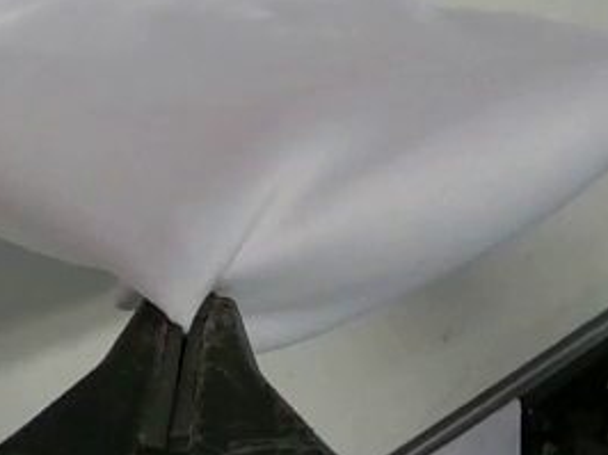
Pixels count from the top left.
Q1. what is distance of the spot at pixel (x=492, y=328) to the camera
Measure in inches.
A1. 20.1 inches

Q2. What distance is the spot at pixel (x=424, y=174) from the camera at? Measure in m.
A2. 0.178 meters

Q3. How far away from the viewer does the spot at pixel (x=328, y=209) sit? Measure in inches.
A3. 6.3 inches

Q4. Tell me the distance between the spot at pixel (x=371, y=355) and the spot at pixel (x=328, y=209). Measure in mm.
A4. 291 millimeters

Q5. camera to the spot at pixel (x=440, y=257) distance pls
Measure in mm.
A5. 179 millimeters

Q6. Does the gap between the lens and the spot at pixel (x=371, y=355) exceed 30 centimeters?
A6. yep

